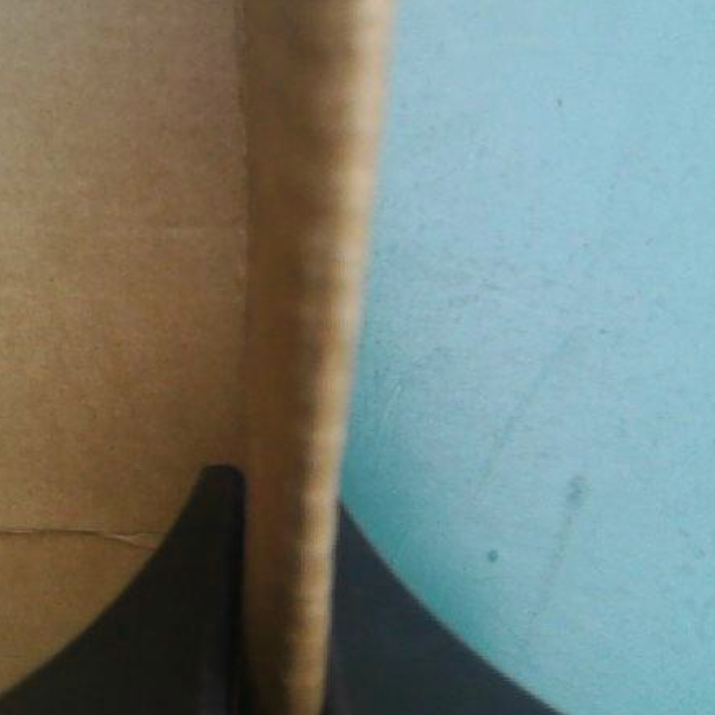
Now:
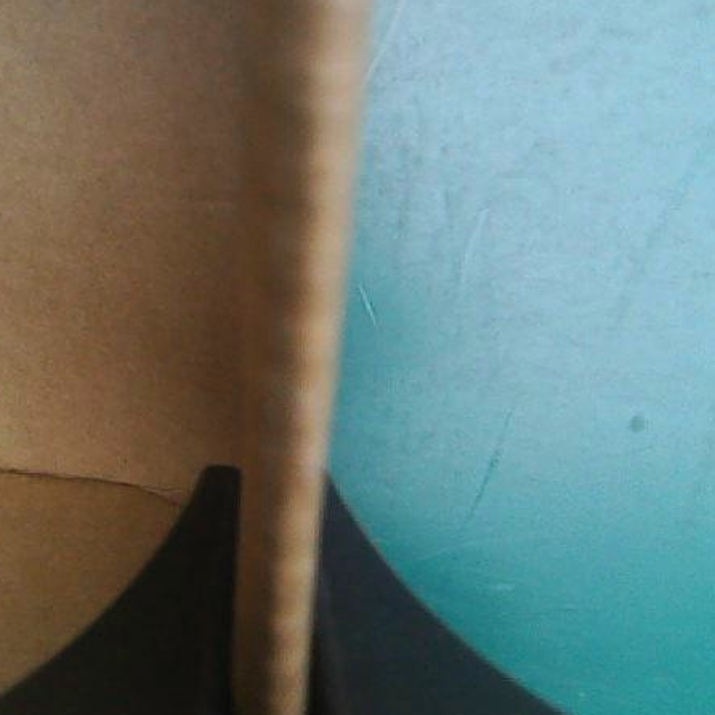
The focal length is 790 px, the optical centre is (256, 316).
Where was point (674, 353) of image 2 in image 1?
[521, 508]
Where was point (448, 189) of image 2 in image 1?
[377, 369]
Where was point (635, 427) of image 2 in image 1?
[491, 559]
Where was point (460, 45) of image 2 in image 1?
[394, 280]
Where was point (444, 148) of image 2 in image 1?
[377, 342]
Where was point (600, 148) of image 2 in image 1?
[478, 358]
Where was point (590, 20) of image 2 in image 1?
[477, 278]
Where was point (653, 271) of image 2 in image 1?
[509, 447]
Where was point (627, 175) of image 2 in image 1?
[495, 379]
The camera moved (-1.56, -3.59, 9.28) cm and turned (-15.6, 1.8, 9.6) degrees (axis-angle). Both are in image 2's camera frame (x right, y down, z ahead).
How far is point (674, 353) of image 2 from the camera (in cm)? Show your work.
Match in image 1: (521, 508)
Lens distortion: small
Without the rotation = (521, 508) rotated by (15.6, -1.8, -9.6) degrees = (498, 246)
Shift in x = 498 - 674 = -176 px
Pixels from centre = 498 - 256 = 242 px
Depth = (focal length * move right - pixels from centre * move ahead) / shift = (790 * (-1.56) - 242 * 9.28) / (-176) = (-1232.4 - 2245.76) / (-176) = -3478.16 / (-176) = 19.8 cm
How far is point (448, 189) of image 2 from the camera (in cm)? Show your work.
Match in image 1: (377, 369)
Lens distortion: small
Without the rotation = (377, 369) rotated by (15.6, -1.8, -9.6) degrees = (343, 133)
Shift in x = 343 - 448 = -105 px
Pixels from centre = 343 - 256 = 87 px
Depth = (focal length * move right - pixels from centre * move ahead) / shift = (790 * (-1.56) - 87 * 9.28) / (-105) = (-1232.4 - 807.36) / (-105) = -2039.76 / (-105) = 19.4 cm
